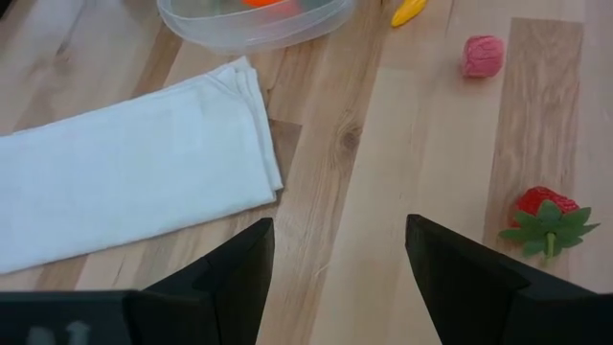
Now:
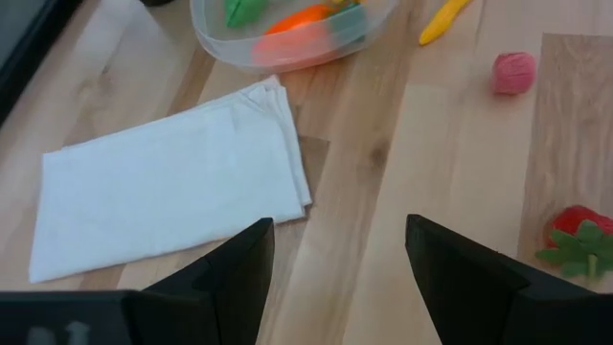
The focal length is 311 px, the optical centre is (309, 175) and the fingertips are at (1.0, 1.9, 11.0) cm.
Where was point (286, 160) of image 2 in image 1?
[256, 145]
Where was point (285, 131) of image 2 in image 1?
[256, 115]
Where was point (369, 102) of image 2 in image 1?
[341, 85]
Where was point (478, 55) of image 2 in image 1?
[449, 37]
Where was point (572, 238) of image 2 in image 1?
[533, 218]
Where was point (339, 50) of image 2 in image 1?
[311, 30]
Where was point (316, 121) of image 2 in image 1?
[287, 104]
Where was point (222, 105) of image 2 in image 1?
[189, 88]
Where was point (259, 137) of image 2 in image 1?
[228, 121]
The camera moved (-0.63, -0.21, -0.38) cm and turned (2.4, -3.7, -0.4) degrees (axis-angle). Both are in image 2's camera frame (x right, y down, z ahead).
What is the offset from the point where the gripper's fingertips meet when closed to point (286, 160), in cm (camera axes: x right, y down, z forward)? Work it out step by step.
In image 1: (256, 145)
Lens distortion: small
Without the rotation = (256, 145) rotated by (-2.4, 3.7, 0.4) degrees = (277, 158)
Disparity in x = 277 − 286 = -9 px, too small to triangulate
Estimated depth ≈ 23.4 cm
Right of the camera = (x − centre x) × depth ÷ focal length = (286 − 309) × 23.4 ÷ 311 = -1.7 cm
Down from the camera = (y − centre y) × depth ÷ focal length = (160 − 175) × 23.4 ÷ 311 = -1.1 cm
From the fingertips = (right, down, depth) − fingertips = (-1.7, -1.1, 23.4) − (1.0, 1.9, 11.0) = (-2.7, -3.0, 12.4) cm
Would the fingertips close on that exact spot? no
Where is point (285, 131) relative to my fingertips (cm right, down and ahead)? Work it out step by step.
In image 1: (256, 115)
Lens distortion: small
Without the rotation = (256, 115) rotated by (-2.4, 3.7, 0.4) degrees = (277, 129)
Disparity in x = 277 − 285 = -8 px, too small to triangulate
Estimated depth ≈ 24.3 cm
Right of the camera = (x − centre x) × depth ÷ focal length = (285 − 309) × 24.3 ÷ 311 = -1.9 cm
Down from the camera = (y − centre y) × depth ÷ focal length = (131 − 175) × 24.3 ÷ 311 = -3.4 cm
From the fingertips = (right, down, depth) − fingertips = (-1.9, -3.4, 24.3) − (1.0, 1.9, 11.0) = (-2.9, -5.3, 13.3) cm
Would the fingertips close on that exact spot? no
